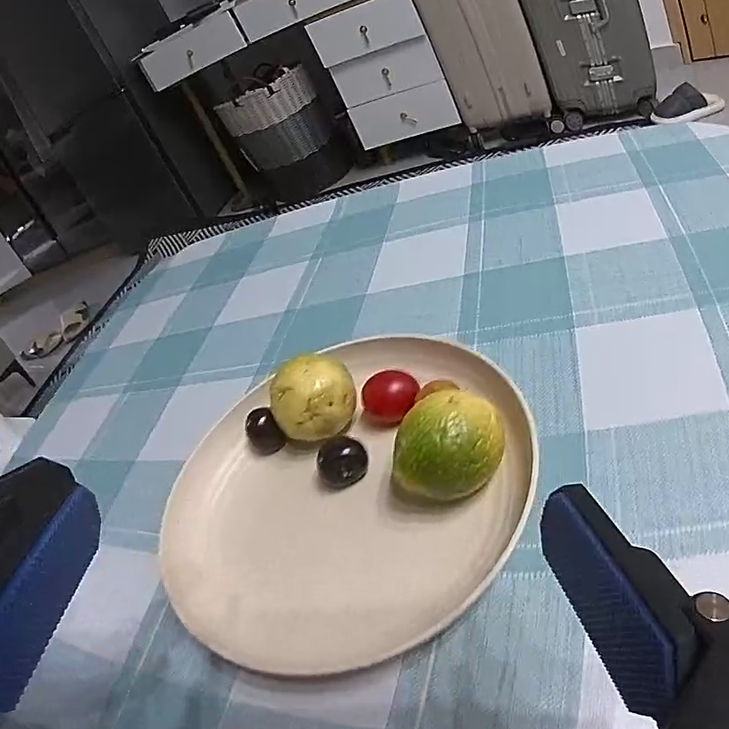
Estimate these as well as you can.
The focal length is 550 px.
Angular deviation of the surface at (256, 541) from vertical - 89 degrees
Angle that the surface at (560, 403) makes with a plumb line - 90 degrees
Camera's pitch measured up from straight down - 53 degrees
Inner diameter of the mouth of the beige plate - 7.4 inches
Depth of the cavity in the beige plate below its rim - 0.9 inches
